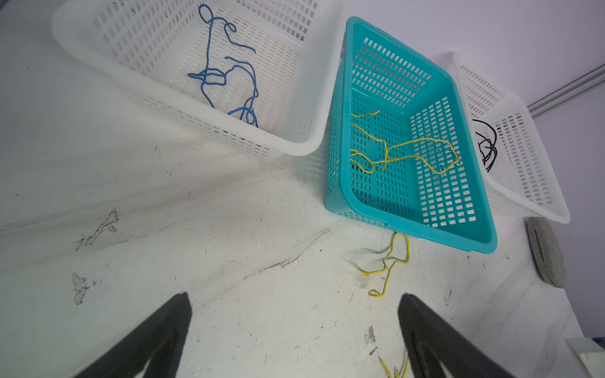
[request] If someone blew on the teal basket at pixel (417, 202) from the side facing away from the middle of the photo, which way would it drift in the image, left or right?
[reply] Left.
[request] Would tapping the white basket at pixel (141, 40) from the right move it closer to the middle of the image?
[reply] No.
